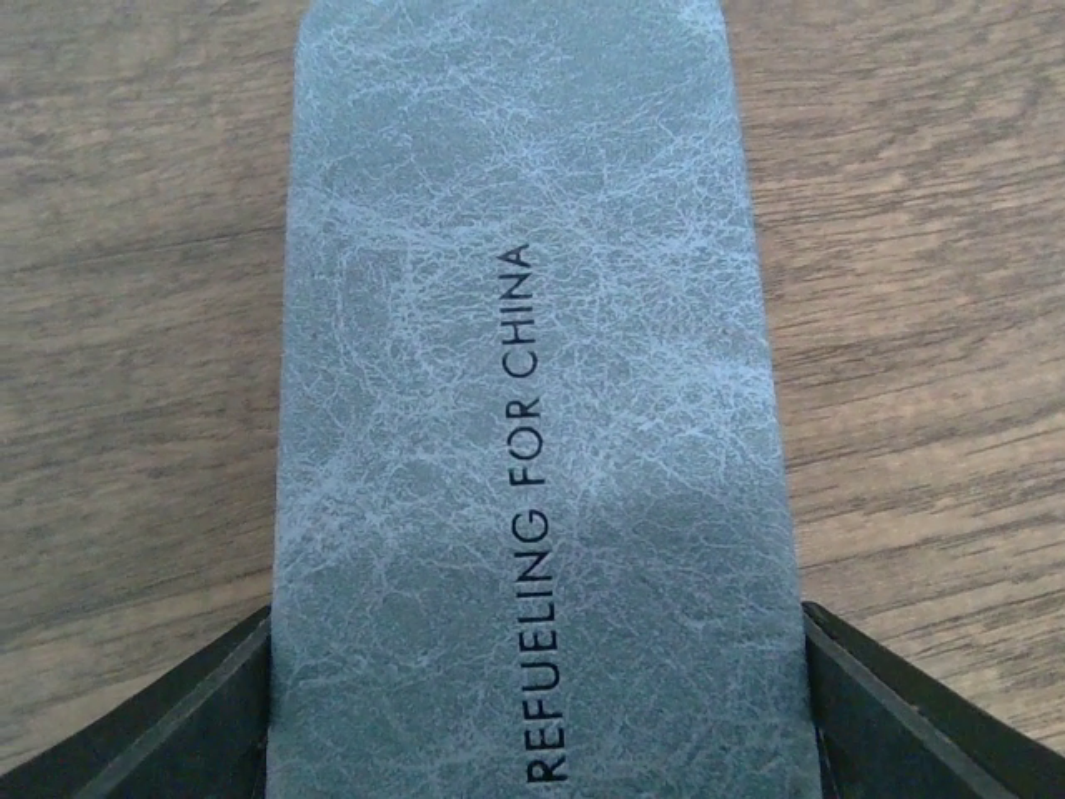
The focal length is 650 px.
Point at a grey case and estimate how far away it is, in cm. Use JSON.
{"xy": [538, 586], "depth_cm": 7.9}
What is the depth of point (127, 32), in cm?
13.6
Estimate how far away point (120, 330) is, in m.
0.122
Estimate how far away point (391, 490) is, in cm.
8.1
